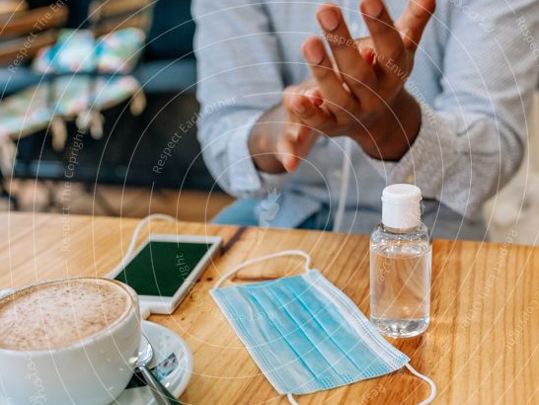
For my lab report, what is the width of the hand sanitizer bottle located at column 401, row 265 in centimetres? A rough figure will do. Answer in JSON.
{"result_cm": 4}
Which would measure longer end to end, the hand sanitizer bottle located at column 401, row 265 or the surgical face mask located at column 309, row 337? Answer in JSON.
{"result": "surgical face mask"}
